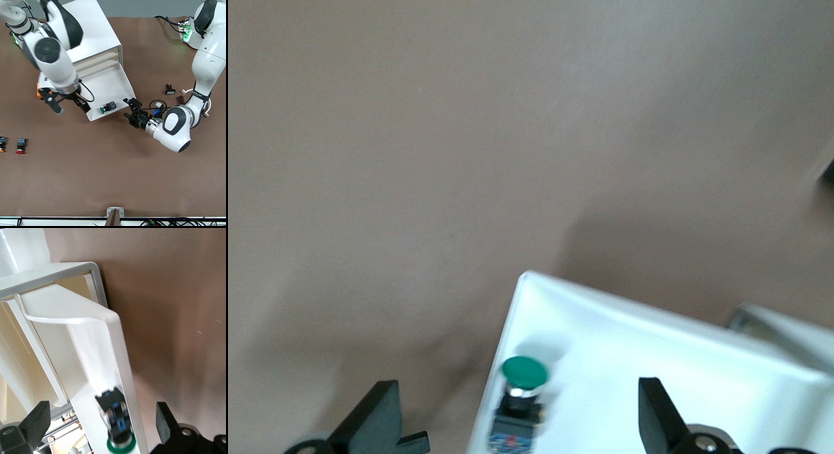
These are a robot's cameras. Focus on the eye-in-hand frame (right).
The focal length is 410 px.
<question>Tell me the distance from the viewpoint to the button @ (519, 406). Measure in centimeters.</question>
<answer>approx. 31.9 cm</answer>
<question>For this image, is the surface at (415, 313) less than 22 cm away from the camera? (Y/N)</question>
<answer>N</answer>
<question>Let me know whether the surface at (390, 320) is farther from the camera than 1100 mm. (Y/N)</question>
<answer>N</answer>
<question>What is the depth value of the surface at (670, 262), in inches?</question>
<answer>approx. 15.4 in</answer>
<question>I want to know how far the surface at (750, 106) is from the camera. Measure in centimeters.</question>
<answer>approx. 36.7 cm</answer>
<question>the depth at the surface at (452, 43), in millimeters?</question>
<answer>approx. 382 mm</answer>
